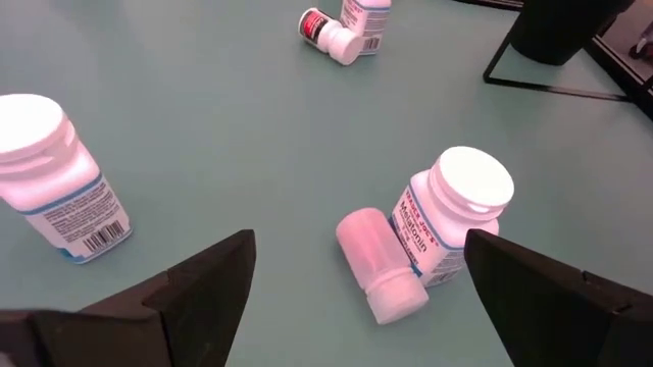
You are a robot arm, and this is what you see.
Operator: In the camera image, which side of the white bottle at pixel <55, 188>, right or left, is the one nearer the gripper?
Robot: Right.
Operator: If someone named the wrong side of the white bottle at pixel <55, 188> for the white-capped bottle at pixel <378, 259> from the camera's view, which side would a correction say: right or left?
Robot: Right.
